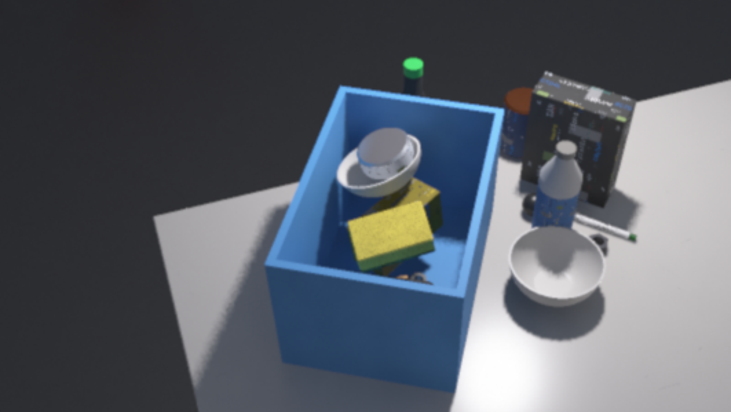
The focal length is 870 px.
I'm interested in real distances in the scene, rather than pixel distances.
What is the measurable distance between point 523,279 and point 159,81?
1.81 metres

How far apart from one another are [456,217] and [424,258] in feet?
0.36

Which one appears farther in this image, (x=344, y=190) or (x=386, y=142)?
(x=344, y=190)

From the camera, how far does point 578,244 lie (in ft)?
4.50

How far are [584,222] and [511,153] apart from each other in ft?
0.66

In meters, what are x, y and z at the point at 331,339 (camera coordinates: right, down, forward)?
(-0.048, 0.186, 1.208)

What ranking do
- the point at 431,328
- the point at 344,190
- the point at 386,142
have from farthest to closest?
the point at 344,190, the point at 386,142, the point at 431,328

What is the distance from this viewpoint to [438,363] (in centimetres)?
118.7

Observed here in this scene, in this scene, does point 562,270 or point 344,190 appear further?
point 344,190

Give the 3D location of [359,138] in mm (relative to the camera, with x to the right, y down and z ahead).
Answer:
(-8, -110, 1433)

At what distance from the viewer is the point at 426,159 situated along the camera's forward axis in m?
1.43

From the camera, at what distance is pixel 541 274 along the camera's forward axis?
4.517 feet

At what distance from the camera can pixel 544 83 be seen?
4.655 feet

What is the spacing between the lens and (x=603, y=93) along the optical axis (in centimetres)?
139.8

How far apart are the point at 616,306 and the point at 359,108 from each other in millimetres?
511

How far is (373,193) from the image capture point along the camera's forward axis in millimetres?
1295

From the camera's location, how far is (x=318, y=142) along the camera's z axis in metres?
1.29
